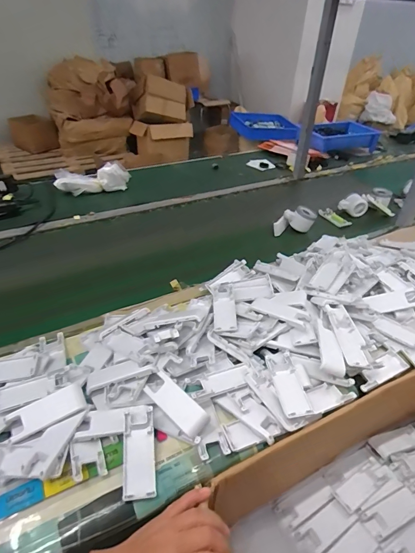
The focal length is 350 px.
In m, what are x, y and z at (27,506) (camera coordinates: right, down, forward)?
(-0.211, 0.269, 0.398)

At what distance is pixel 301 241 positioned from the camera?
37.91 inches

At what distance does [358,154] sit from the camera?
1523mm

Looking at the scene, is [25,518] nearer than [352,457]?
Yes

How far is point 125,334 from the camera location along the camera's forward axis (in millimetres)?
581

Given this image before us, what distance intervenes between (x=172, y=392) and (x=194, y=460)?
8.9 cm

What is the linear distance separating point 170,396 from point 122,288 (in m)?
0.345

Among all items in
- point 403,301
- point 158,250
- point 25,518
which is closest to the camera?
point 25,518

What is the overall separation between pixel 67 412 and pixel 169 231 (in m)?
0.639

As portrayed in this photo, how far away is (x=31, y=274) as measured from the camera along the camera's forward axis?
0.759 meters

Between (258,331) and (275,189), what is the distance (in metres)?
0.784

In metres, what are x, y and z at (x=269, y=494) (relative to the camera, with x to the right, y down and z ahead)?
(0.090, 0.316, 0.498)

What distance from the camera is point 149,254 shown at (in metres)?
0.882

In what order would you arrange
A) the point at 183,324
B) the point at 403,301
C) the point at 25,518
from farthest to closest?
the point at 403,301 > the point at 183,324 > the point at 25,518

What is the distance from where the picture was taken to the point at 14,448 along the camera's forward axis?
43.7 centimetres

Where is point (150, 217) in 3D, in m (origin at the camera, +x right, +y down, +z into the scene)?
(-0.172, -0.178, 1.045)

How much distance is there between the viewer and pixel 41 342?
589mm

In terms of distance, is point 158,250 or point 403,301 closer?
point 403,301

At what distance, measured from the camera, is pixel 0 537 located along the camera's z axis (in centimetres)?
36.9

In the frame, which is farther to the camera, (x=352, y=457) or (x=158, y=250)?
(x=158, y=250)

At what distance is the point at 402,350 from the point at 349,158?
1116 millimetres

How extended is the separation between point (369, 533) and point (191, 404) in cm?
33.7

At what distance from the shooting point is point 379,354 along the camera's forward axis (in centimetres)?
58.8
